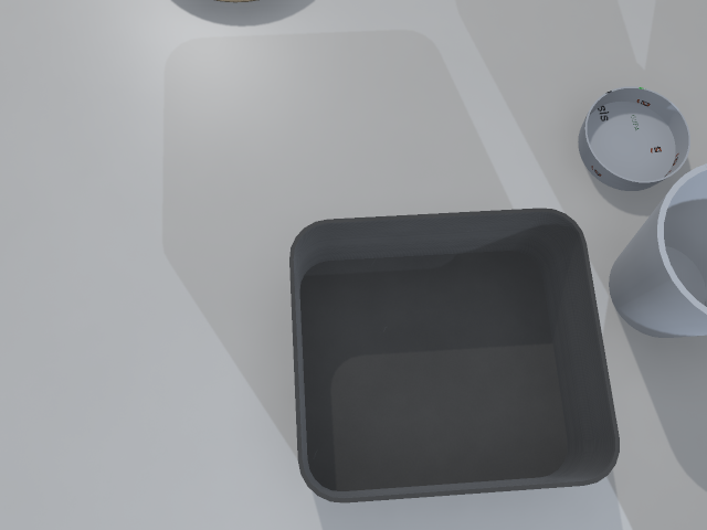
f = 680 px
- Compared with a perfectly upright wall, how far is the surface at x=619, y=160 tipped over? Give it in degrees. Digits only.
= 90
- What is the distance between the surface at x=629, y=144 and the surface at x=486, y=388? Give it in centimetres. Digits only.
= 17.9
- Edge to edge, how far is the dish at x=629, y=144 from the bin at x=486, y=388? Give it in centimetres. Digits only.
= 6.5
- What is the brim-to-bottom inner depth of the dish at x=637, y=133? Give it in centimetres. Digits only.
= 1.3
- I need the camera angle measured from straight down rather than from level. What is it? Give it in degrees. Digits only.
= 16
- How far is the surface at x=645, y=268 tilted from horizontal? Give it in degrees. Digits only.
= 82
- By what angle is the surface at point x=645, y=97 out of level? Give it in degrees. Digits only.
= 84
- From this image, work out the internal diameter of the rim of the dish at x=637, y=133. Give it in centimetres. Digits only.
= 6.2
